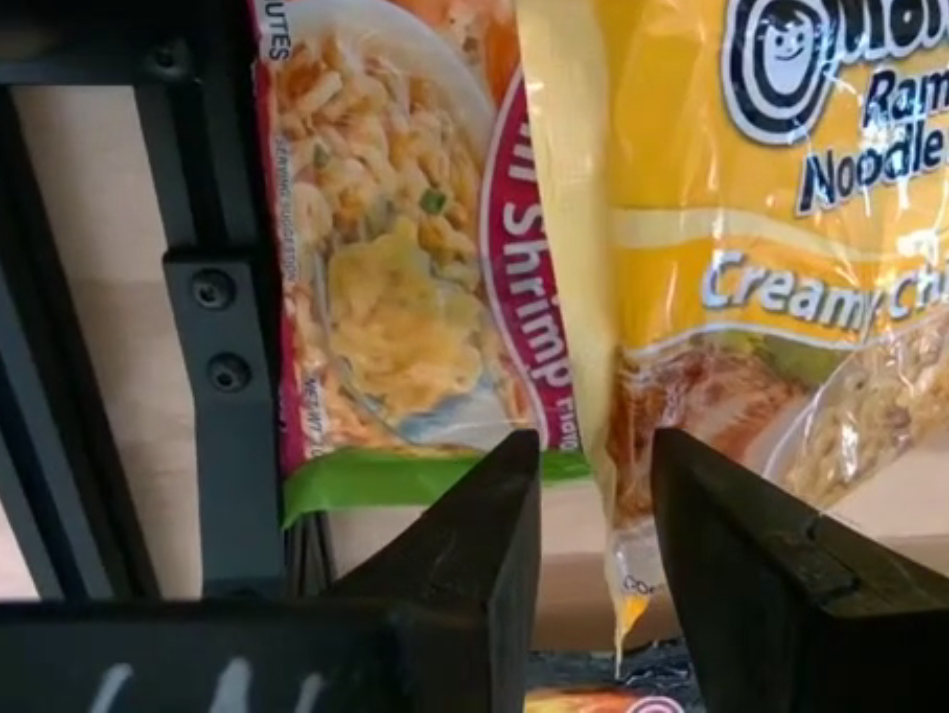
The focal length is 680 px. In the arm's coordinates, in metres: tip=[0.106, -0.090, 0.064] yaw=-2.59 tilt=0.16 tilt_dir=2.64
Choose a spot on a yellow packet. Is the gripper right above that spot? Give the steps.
Yellow packet: at (803, 113)
Where the gripper would land: (594, 461)
Gap right in the image ≈ 0.028 m
Gap up in the image ≈ 0.053 m
Image right, in the arm's axes = (cos(yaw), sin(yaw)) = (cos(-2.59), sin(-2.59)) = (-0.852, -0.524)
Image up, in the arm's axes = (-sin(yaw), cos(yaw)) = (0.524, -0.852)
Move = gap right · image right + gap up · image up = 0.028 · (-0.852, -0.524) + 0.053 · (0.524, -0.852) = (0.004, -0.060) m
New position = tip + move = (0.106, -0.090) + (0.004, -0.060) = (0.110, -0.150) m
Distance to move = √(0.004² + (-0.060)²) = 0.060 m
Lined up (within 0.02 m)? 0.060 ≥ 0.02, so no
